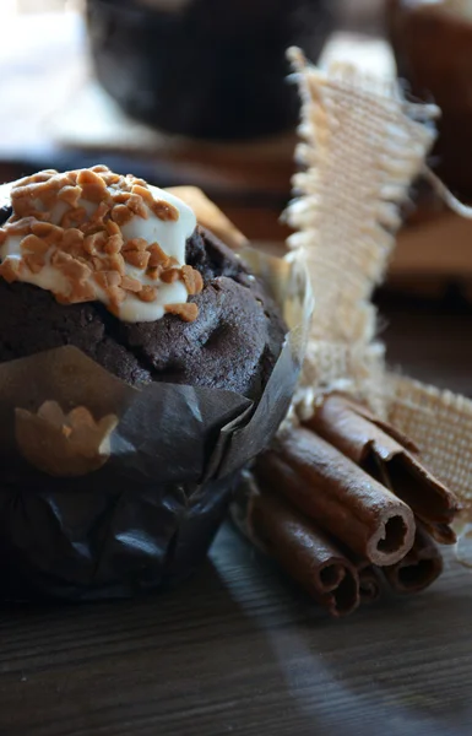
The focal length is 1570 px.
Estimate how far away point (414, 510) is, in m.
0.381
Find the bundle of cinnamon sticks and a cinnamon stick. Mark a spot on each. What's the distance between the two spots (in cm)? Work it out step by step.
Bundle of cinnamon sticks: pixel (351, 507), depth ~ 37.4 cm
Cinnamon stick: pixel (338, 496), depth ~ 37.9 cm
Gap in the image plane ~ 0.3 cm
Depth gap = 37.9 - 37.4 = 0.5 cm
Total distance = sqrt(gap in the image plane**2 + depth gap**2) = sqrt(0.3**2 + 0.5**2) = 0.6 cm
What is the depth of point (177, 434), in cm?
34.5
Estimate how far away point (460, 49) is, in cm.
50.0
